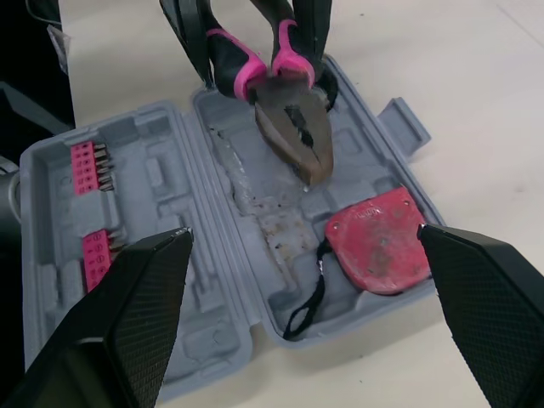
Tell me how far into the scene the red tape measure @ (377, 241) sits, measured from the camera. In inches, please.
7.8 in
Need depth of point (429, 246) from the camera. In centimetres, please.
9.5 cm
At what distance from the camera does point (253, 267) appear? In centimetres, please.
20.3 cm
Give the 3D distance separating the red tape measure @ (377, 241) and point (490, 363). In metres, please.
0.129 m
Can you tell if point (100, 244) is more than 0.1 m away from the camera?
Yes
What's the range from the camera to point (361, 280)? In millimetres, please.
188 mm
